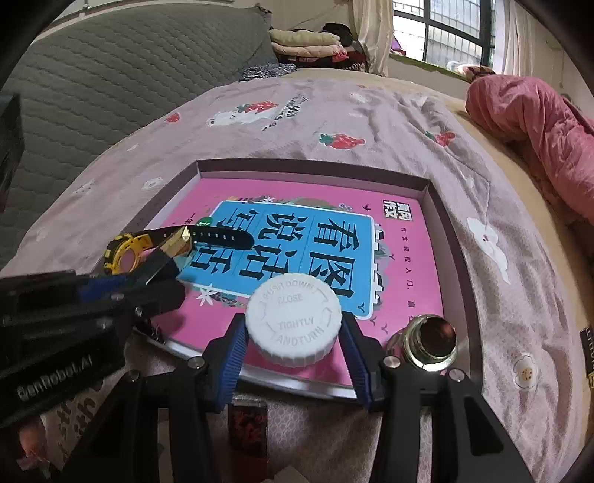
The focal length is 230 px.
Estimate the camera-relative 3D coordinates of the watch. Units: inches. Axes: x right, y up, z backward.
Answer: -5.9, 0.2, -6.3
